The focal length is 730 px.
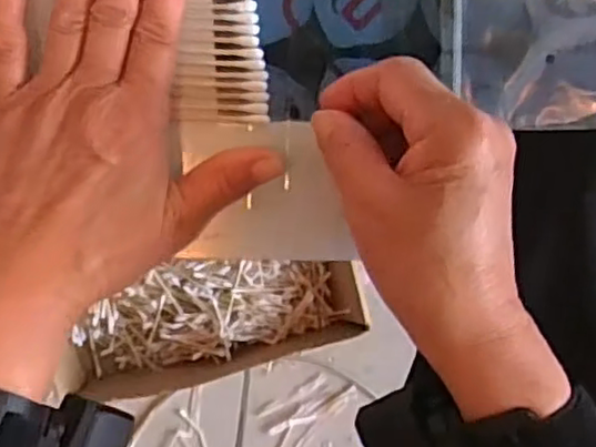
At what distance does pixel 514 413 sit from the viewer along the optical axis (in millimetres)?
258

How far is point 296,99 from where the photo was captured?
336mm

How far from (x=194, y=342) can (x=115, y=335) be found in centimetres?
8.6

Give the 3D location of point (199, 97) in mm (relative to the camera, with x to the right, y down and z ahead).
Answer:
(-45, -58, 334)

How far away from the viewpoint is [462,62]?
0.333 m

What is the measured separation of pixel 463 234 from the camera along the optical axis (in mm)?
259

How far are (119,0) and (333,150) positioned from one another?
0.370ft

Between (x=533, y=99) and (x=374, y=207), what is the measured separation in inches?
4.64

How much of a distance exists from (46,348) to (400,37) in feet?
0.664

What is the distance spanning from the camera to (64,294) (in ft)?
0.942

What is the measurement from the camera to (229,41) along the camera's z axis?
33.1 cm

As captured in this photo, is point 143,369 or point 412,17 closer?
point 412,17

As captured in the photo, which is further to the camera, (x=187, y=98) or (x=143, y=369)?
(x=143, y=369)

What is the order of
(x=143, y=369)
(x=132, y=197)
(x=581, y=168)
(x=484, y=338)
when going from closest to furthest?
(x=484, y=338)
(x=132, y=197)
(x=581, y=168)
(x=143, y=369)

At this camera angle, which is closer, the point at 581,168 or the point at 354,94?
the point at 354,94

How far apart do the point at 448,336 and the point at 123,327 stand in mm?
573

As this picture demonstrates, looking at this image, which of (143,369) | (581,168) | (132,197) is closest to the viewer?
(132,197)

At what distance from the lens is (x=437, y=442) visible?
284mm

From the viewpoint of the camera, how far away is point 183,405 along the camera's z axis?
2.652 feet

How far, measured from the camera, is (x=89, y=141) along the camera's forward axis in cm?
30.0

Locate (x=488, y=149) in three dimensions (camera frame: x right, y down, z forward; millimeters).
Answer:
(69, -27, 261)

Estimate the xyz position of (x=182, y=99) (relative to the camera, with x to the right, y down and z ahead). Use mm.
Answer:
(-52, -57, 333)

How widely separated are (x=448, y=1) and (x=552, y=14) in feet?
0.162
